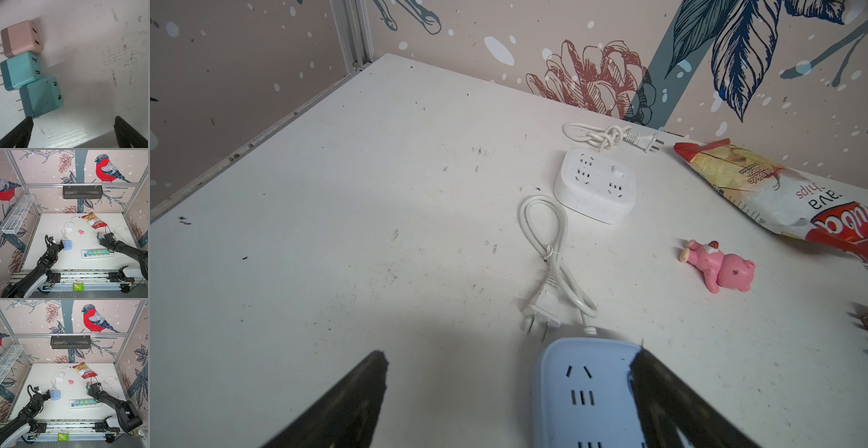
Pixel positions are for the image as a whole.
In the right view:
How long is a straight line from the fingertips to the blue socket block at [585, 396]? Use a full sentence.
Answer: The gap between the jaw tips and the blue socket block at [585, 396] is about 0.108 m.
